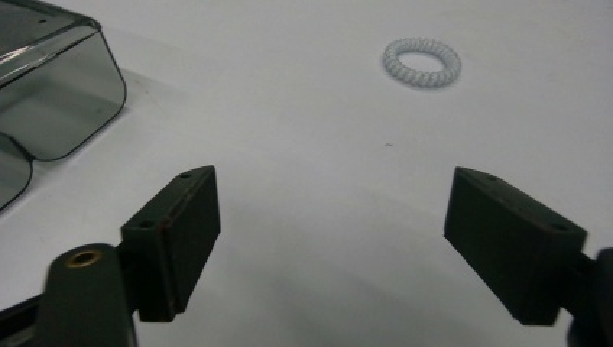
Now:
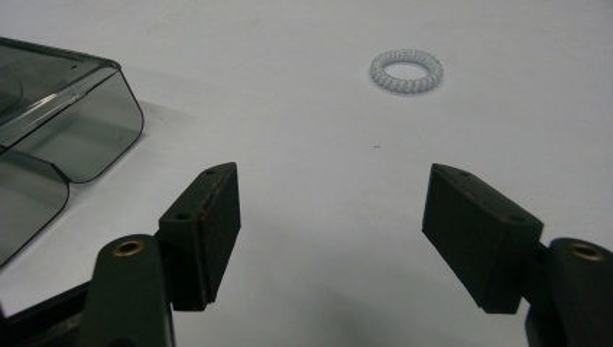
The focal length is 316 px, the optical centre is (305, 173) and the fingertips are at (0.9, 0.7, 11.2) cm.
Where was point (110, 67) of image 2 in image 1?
[88, 26]
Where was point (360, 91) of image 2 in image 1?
[371, 81]
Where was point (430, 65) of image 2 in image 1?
[447, 58]
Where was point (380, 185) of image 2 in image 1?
[393, 187]
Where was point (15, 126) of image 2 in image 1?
out of view
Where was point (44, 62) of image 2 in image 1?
[5, 12]
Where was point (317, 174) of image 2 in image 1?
[321, 170]
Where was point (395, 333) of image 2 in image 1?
out of view
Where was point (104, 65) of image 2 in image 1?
[81, 23]
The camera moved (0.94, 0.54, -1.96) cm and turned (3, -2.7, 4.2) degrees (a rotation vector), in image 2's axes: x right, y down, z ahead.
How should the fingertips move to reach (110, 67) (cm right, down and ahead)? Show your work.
In image 1: (88, 26)
Lens distortion: small
Without the rotation = (88, 26) rotated by (-3, 2.7, -4.2) degrees = (104, 65)
Shift in x = 104 - 110 = -6 px, too small to triangulate
Depth ~ 17.8 cm
Right of the camera = (x - centre x) * depth / focal length = (110 - 305) * 17.8 / 316 = -11.0 cm
Down from the camera = (y - centre y) * depth / focal length = (67 - 173) * 17.8 / 316 = -6.0 cm
Offset = (right, down, depth) - fingertips = (-11.0, -6.0, 17.8) - (0.9, 0.7, 11.2) = (-11.9, -6.7, 6.6) cm
Between the fingers? no
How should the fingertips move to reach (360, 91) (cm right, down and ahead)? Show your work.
In image 1: (371, 81)
Lens distortion: small
Without the rotation = (371, 81) rotated by (-3, 2.7, -4.2) degrees = (379, 93)
Shift in x = 379 - 360 = 19 px
Pixels from centre = 379 - 305 = 74 px
Depth = (focal length * move right - pixels from centre * move ahead) / shift = (316 * 0.94 - 74 * (-1.96)) / 19 = (297.04 - (-145.04)) / 19 = 442.08 / 19 = 23.3 cm
Right of the camera = (x - centre x) * depth / focal length = (360 - 305) * 23.3 / 316 = 4.1 cm
Down from the camera = (y - centre y) * depth / focal length = (91 - 173) * 23.3 / 316 = -6.0 cm
Offset = (right, down, depth) - fingertips = (4.1, -6.0, 23.3) - (0.9, 0.7, 11.2) = (3.2, -6.7, 12.1) cm
Between the fingers? no
